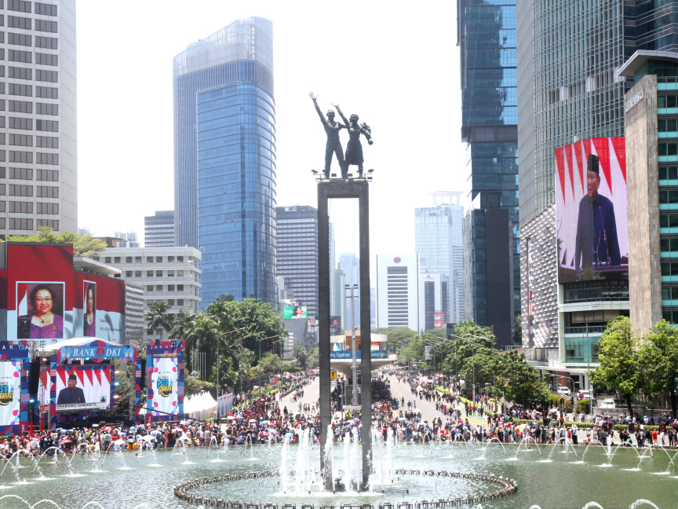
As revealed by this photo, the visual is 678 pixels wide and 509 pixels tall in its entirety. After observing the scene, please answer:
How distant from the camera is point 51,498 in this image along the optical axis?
132ft

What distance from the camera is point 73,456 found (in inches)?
2228

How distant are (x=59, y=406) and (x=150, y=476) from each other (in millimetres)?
23718

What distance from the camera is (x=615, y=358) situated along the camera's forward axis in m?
72.8

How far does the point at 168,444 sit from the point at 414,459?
18860 millimetres

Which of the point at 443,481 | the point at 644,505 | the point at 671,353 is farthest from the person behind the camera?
the point at 671,353

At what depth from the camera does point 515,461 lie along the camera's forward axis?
52085mm

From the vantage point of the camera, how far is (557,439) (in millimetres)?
60215

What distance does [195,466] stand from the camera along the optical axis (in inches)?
2025

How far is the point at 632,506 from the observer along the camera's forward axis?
35.5m

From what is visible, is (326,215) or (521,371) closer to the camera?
(326,215)

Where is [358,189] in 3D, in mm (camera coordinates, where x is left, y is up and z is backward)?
(-946, 3184, -41623)

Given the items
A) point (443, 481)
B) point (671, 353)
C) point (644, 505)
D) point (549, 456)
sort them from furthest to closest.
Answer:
point (671, 353) > point (549, 456) > point (443, 481) > point (644, 505)

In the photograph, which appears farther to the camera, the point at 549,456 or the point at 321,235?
the point at 549,456

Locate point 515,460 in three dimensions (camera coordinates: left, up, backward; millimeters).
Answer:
(-10980, -12779, -52459)

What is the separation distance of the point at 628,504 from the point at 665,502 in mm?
1764

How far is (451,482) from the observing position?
43.7 metres

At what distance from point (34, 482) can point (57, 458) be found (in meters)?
11.2

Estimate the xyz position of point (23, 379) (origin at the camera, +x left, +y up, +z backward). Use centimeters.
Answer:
(2416, -954, -6506)

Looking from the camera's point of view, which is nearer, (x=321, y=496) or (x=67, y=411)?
(x=321, y=496)

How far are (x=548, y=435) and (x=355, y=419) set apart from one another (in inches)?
680

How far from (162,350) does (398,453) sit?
24839 millimetres

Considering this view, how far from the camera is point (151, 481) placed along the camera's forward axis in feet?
150
